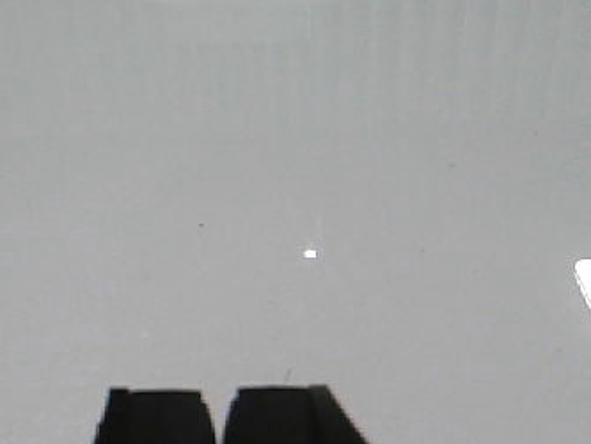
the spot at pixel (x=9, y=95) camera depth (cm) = 57.3
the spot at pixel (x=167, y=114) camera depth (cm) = 54.4
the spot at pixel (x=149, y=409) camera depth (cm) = 10.4
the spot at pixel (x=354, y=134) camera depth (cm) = 52.0
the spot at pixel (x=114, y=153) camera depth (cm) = 50.2
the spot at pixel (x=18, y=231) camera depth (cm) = 43.4
